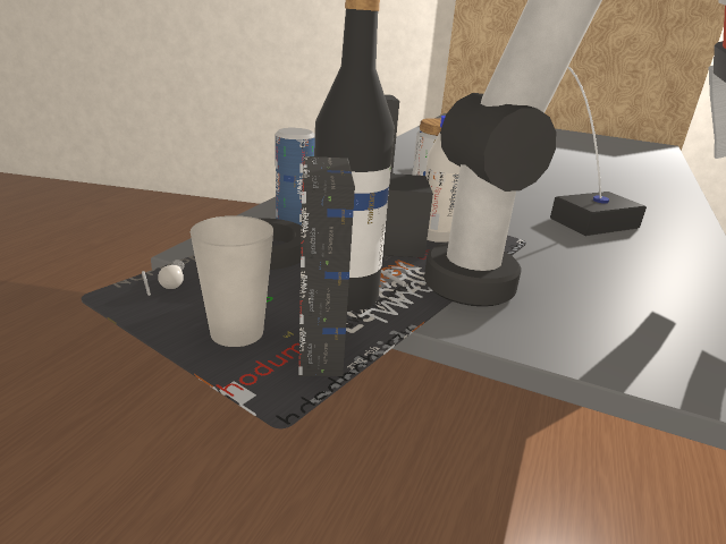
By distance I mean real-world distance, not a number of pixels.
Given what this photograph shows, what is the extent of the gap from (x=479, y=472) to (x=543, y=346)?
117.7 centimetres

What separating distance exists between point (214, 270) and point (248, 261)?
0.03 m

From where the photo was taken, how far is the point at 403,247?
2.225 ft

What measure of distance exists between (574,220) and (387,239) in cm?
33.4

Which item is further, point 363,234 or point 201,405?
point 201,405

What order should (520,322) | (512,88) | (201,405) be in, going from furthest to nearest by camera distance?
(201,405) → (520,322) → (512,88)

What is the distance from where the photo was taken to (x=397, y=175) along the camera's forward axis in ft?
2.31

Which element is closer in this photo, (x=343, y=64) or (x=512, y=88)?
(x=343, y=64)

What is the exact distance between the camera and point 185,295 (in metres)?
0.56

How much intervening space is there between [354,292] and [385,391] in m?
1.39

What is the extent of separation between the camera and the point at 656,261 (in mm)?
737

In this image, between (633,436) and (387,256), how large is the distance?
1.49m

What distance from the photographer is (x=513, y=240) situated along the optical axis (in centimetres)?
76.1

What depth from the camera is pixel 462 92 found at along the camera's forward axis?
1685 mm

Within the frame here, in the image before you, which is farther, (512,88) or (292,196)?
(292,196)

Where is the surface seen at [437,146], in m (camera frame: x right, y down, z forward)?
(0.098, -0.165, 0.692)

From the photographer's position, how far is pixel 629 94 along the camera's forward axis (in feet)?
4.93

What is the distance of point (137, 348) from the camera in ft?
6.53

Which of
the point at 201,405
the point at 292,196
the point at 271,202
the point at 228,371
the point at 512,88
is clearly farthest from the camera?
the point at 201,405

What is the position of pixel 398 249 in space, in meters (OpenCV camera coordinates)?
(0.046, -0.029, 0.680)

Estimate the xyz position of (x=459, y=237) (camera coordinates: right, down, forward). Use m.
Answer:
(0.107, -0.038, 0.577)

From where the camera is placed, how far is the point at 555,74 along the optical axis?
0.50 m

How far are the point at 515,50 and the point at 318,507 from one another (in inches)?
50.13
